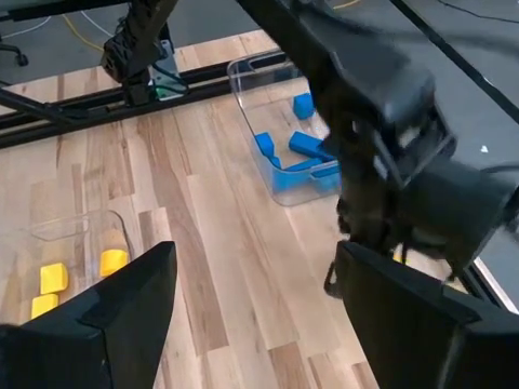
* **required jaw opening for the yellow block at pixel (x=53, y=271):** 3.7 centimeters
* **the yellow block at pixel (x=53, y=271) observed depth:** 48.5 centimeters
